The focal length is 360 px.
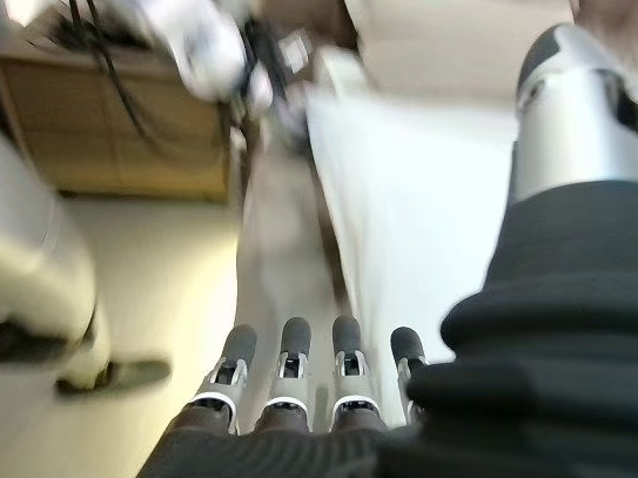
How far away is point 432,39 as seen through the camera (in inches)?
33.34

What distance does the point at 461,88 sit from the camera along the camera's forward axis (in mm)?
886

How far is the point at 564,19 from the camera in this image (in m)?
0.951

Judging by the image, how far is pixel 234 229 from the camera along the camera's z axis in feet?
3.130

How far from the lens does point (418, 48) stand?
2.773ft

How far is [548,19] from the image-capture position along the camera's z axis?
929mm

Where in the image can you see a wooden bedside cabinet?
(99, 119)
